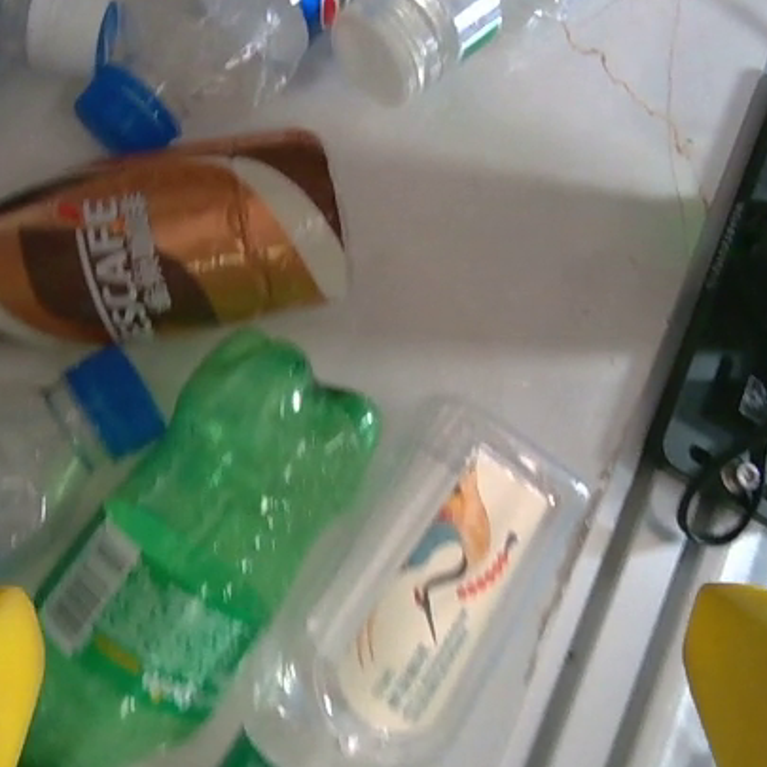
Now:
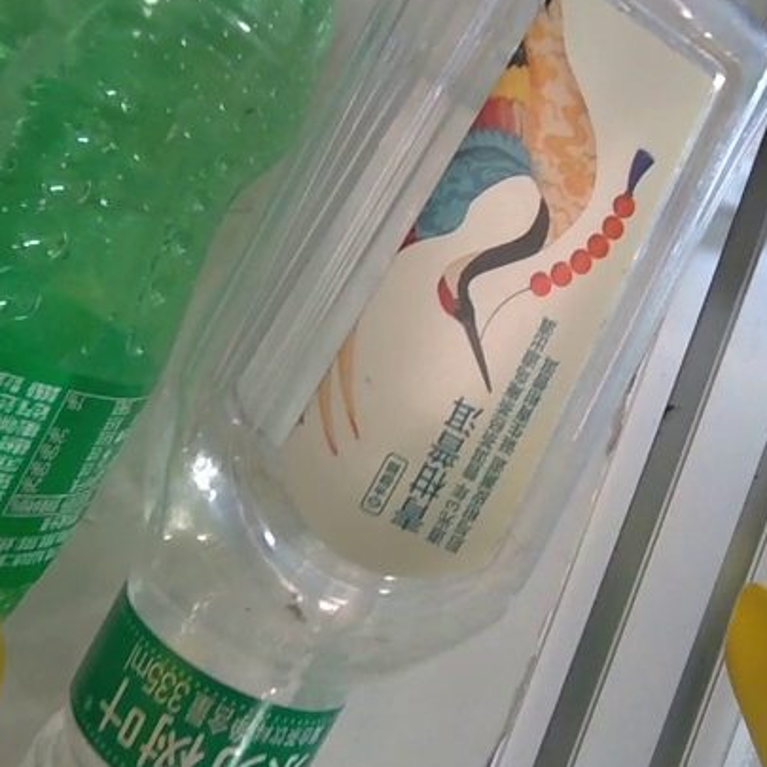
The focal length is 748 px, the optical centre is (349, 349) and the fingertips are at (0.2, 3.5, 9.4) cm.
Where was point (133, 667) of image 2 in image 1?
out of view
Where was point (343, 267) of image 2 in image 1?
[370, 581]
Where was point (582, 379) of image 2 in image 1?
[481, 641]
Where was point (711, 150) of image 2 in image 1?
[546, 533]
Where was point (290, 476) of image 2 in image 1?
[341, 676]
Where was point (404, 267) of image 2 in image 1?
[398, 582]
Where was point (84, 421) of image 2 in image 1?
[246, 639]
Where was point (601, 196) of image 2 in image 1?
[492, 553]
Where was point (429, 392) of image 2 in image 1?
[407, 641]
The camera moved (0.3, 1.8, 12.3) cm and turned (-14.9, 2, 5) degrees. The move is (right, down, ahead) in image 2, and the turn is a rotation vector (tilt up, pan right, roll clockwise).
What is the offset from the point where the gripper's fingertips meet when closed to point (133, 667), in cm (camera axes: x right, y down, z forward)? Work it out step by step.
In image 1: out of view, so can't triangulate
Depth: about 10.4 cm
Right of the camera = (x - centre x) * depth / focal length = (133 - 349) * 10.4 / 748 = -3.0 cm
Down from the camera = (y - centre y) * depth / focal length = (667 - 349) * 10.4 / 748 = 4.4 cm
From the fingertips = (right, down, depth) - fingertips = (-3.0, 4.4, 10.4) - (0.2, 3.5, 9.4) = (-3.2, 0.9, 1.0) cm
Between the fingers? maybe
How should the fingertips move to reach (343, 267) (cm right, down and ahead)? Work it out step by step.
In image 1: (370, 581)
Lens distortion: small
Corrected for the turn = (370, 581) rotated by (14.9, -2, -5) degrees = (354, 378)
Shift in y = 378 - 267 = 111 px
Pixels from centre = 378 - 349 = 29 px
Depth = (focal length * move down - pixels from centre * move ahead) / shift = (748 * 1.8 - 29 * 12.3) / 111 = (1346.4 - 356.7) / 111 = 989.7 / 111 = 8.9 cm
Right of the camera = (x - centre x) * depth / focal length = (343 - 349) * 8.9 / 748 = -0.1 cm
Down from the camera = (y - centre y) * depth / focal length = (267 - 349) * 8.9 / 748 = -1.0 cm
From the fingertips = (right, down, depth) - fingertips = (-0.1, -1.0, 8.9) - (0.2, 3.5, 9.4) = (-0.3, -4.5, -0.5) cm
Between the fingers? no
